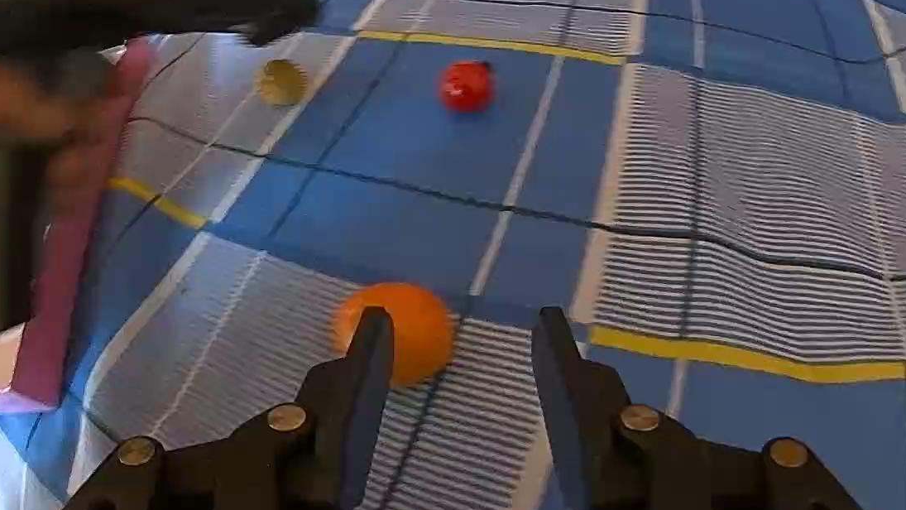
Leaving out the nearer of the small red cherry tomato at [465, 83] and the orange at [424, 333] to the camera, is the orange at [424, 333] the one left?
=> no
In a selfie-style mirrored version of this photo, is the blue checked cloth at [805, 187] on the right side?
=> no
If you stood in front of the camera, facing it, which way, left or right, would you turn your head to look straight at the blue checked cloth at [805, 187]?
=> left
